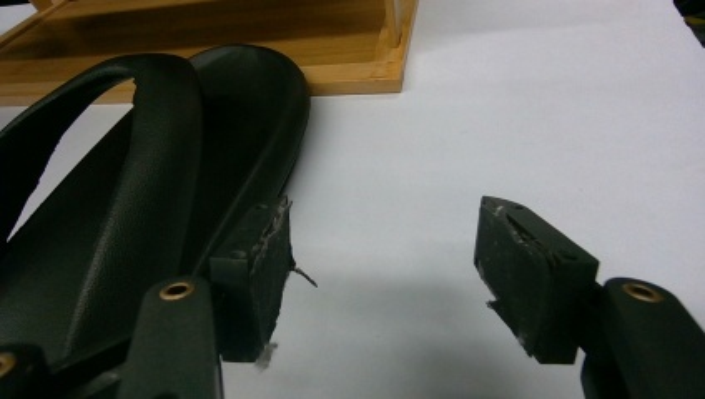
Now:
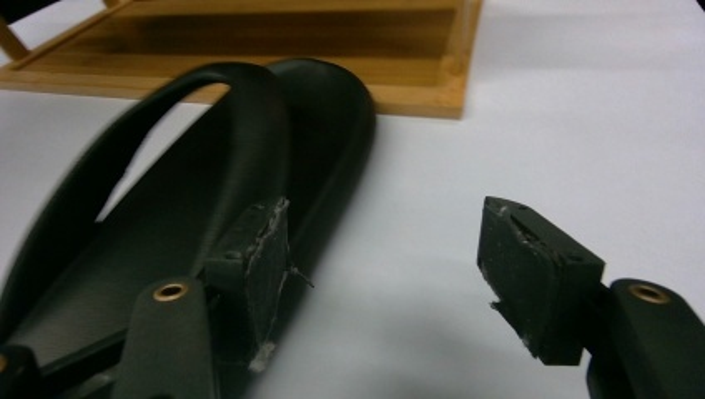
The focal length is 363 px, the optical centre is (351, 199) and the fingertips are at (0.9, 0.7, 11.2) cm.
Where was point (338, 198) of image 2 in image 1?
[268, 187]
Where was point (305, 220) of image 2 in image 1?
[229, 211]
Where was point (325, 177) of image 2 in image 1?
[252, 166]
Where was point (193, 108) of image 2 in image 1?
[117, 110]
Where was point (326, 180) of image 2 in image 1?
[253, 169]
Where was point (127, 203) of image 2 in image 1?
[39, 215]
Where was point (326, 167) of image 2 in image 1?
[254, 156]
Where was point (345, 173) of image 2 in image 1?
[274, 161]
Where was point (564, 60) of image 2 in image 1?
[505, 21]
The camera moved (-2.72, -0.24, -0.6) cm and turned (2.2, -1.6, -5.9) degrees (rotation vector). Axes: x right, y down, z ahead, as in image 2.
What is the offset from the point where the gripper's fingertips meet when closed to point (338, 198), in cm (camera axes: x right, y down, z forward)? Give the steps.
In image 1: (268, 187)
Lens distortion: small
With the camera's turn undone = (268, 187) rotated by (-2.2, 1.6, 5.9) degrees = (280, 193)
Disparity in x = 280 − 338 = -58 px
Pixels from centre = 280 − 351 = -71 px
Depth = (focal length × move right − pixels from centre × move ahead) / disparity = (363 × (-2.72) − (-71) × (-0.6)) / (-58) = (-987.36 − 42.6) / (-58) = -1029.96 / (-58) = 17.8 cm
Right of the camera = (x − centre x) × depth / focal length = (338 − 351) × 17.8 / 363 = -0.6 cm
Down from the camera = (y − centre y) × depth / focal length = (198 − 199) × 17.8 / 363 = 0.0 cm
Offset = (right, down, depth) − fingertips = (-0.6, 0.0, 17.8) − (0.9, 0.7, 11.2) = (-1.5, -0.7, 6.6) cm
Would closing now pinch that exact spot? no
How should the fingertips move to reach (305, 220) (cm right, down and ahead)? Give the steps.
In image 1: (229, 211)
Lens distortion: small
With the camera's turn undone = (229, 211) rotated by (-2.2, 1.6, 5.9) degrees = (239, 213)
Disparity in x = 239 − 305 = -66 px
Pixels from centre = 239 − 351 = -112 px
Depth = (focal length × move right − pixels from centre × move ahead) / disparity = (363 × (-2.72) − (-112) × (-0.6)) / (-66) = (-987.36 − 67.2) / (-66) = -1054.56 / (-66) = 16.0 cm
Right of the camera = (x − centre x) × depth / focal length = (305 − 351) × 16.0 / 363 = -2.0 cm
Down from the camera = (y − centre y) × depth / focal length = (220 − 199) × 16.0 / 363 = 0.9 cm
Offset = (right, down, depth) − fingertips = (-2.0, 0.9, 16.0) − (0.9, 0.7, 11.2) = (-2.9, 0.2, 4.8) cm
Would closing now pinch that exact spot? no
